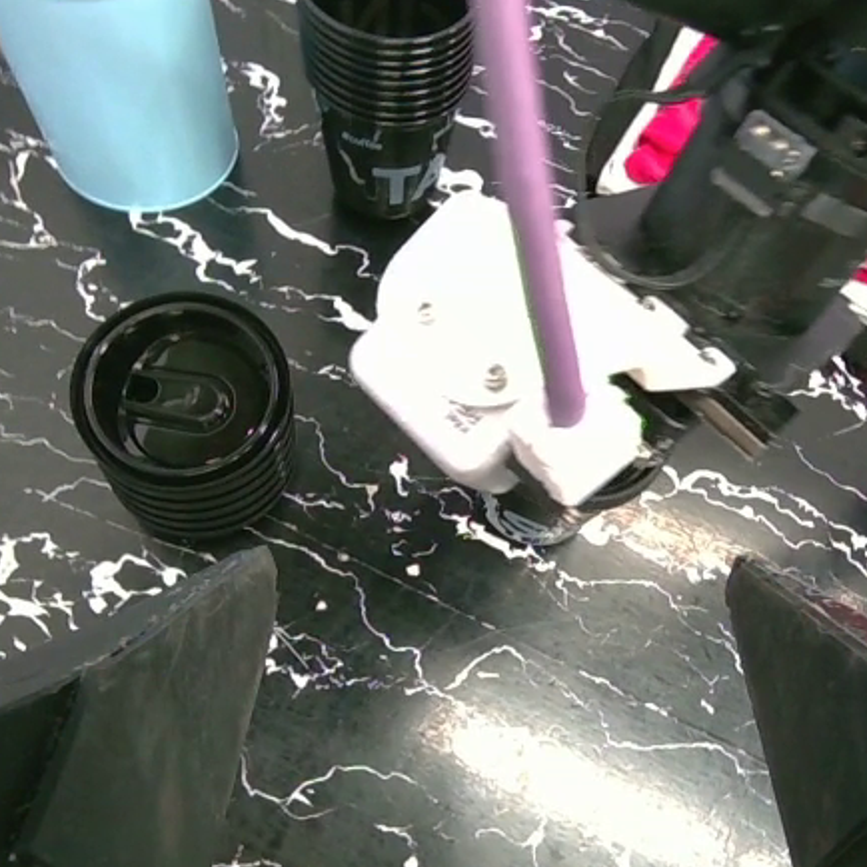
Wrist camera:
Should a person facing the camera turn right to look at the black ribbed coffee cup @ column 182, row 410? yes
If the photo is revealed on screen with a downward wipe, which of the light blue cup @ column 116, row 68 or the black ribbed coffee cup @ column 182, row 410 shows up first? the light blue cup
